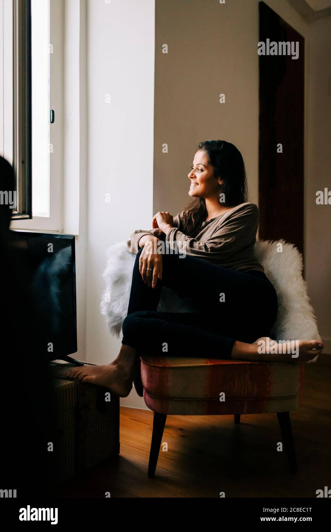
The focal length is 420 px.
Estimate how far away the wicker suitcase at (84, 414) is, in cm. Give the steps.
Endpoints: (62, 361), (67, 480)
Physical size ≈ 36.4 cm
Size in the image = √((67 - 62)² + (480 - 361)²) = 119 px
Depth = focal length · physical size / size in the image = 420 · 36.4 / 119 = 128.5 cm
